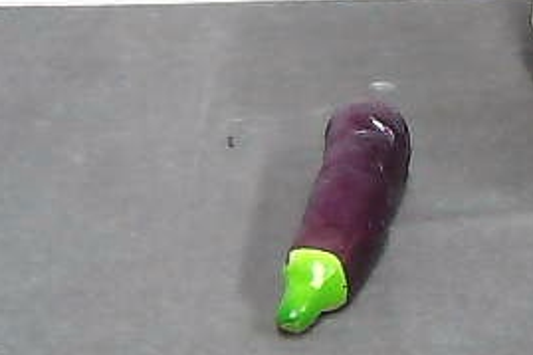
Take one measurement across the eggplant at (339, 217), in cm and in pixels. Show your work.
True span ~ 3.7 cm
Edge pixels: (308, 208), (385, 232)
Span in pixels = sqrt((385 - 308)**2 + (232 - 208)**2) = 81 px
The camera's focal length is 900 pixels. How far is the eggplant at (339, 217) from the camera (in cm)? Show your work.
Depth = focal length * true span / span in pixels = 900 * 3.7 / 81 = 41.1 cm
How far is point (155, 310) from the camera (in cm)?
37.5
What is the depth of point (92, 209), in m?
0.453
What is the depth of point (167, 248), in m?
0.416
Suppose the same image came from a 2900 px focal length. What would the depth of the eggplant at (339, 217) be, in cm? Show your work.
Depth = focal length * true span / span in pixels = 2900 * 3.7 / 81 = 132.5 cm
